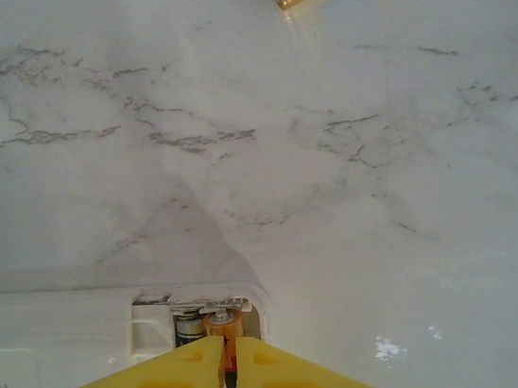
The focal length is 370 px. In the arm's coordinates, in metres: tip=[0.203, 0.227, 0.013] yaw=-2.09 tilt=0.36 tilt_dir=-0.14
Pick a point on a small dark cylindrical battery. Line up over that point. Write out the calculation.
Small dark cylindrical battery: pixel (224, 322)
Where the gripper would land: (233, 344)
Gap right in the image ≈ -0.002 m
Gap up in the image ≈ 0.008 m
Image right, in the arm's axes = (cos(yaw), sin(yaw)) = (cos(-2.09), sin(-2.09)) = (-0.496, -0.868)
Image up, in the arm's axes = (-sin(yaw), cos(yaw)) = (0.868, -0.496)
Move = gap right × image right + gap up × image up = -0.002 × (-0.496, -0.868) + 0.008 × (0.868, -0.496) = (0.008, -0.002) m
Target = tip + move = (0.203, 0.227) + (0.008, -0.002) = (0.211, 0.225) m
Length of the move = √(0.008² + (-0.002)²) = 0.008 m
Lined up before the move (within 0.02 m)? 0.008 < 0.02, so yes
